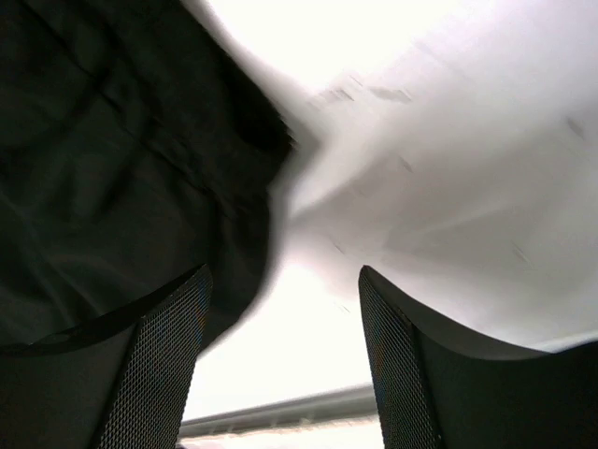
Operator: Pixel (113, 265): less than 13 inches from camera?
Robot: yes
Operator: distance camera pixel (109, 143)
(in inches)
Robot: 6.2 inches.
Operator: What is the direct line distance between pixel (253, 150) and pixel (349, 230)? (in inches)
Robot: I'd say 2.1 inches.
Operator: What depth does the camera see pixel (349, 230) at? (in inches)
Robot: Close to 6.3 inches.
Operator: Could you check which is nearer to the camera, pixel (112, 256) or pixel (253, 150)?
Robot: Pixel (253, 150) sits closer.
